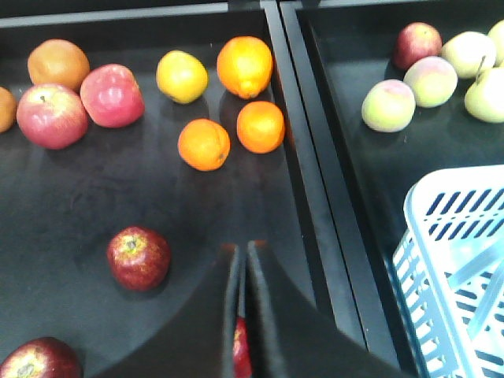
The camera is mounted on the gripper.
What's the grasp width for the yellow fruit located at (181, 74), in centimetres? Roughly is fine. 8
